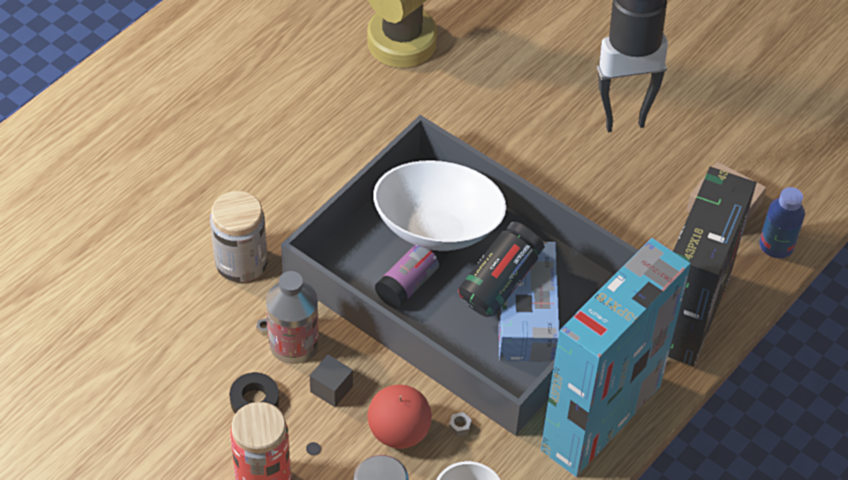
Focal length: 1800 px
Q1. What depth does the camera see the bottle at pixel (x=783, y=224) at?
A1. 2.46 metres

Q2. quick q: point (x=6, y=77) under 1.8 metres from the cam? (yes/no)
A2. no

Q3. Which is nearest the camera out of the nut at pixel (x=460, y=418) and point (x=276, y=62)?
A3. the nut at pixel (x=460, y=418)

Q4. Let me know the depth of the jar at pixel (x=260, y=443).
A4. 2.15 metres

